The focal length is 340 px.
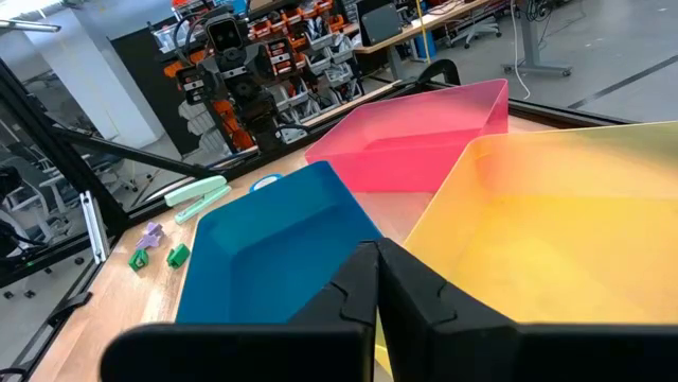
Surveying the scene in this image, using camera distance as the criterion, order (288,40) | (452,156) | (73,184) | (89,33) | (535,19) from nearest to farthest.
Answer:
(452,156), (73,184), (288,40), (535,19), (89,33)

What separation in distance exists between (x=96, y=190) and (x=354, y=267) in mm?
782

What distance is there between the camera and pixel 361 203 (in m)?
0.47

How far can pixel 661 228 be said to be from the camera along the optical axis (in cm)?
26.2

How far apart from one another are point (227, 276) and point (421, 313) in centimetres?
40.6

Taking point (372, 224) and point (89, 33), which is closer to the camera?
point (372, 224)

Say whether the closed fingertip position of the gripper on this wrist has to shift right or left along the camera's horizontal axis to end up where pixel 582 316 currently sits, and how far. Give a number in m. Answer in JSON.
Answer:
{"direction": "right", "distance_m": 0.153}

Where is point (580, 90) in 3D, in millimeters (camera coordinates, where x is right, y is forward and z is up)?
(1611, 2280, 692)

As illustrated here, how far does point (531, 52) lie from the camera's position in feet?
9.38

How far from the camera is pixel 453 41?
4.63 m

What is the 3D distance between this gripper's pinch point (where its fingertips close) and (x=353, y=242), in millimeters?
292

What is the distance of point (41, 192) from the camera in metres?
3.39

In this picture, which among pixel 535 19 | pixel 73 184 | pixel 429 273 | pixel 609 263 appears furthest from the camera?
pixel 535 19

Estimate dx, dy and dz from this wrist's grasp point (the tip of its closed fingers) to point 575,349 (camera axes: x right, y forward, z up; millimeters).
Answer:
(14, -74, 2)

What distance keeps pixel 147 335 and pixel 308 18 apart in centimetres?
241.0

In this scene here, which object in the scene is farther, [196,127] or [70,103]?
[70,103]

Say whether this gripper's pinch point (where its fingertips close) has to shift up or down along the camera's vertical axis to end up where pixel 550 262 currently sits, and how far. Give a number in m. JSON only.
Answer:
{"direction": "down", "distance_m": 0.037}

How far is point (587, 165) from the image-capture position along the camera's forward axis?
307mm

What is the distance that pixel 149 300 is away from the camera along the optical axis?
0.46m

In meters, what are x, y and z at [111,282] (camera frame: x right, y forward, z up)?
(-0.366, 0.545, -0.142)

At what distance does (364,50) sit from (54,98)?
12.537 feet

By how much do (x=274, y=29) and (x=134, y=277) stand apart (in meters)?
2.03

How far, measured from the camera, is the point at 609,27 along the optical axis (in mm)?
3012

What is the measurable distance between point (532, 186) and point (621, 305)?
0.472 ft

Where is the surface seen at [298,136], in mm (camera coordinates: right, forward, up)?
(-93, 767, 128)

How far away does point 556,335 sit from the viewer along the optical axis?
3.4cm

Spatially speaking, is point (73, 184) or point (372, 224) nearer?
point (372, 224)
